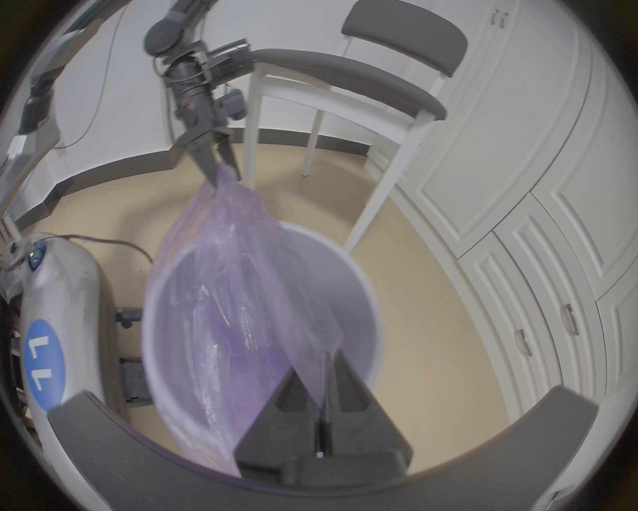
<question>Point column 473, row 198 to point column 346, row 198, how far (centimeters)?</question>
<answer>51.2</answer>
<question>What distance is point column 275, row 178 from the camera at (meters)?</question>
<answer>0.694</answer>
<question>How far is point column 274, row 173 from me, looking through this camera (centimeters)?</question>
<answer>71.5</answer>
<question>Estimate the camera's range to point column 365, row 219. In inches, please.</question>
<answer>14.4</answer>
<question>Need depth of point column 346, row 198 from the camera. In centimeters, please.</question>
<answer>73.9</answer>
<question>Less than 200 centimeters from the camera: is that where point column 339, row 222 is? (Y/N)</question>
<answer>Y</answer>
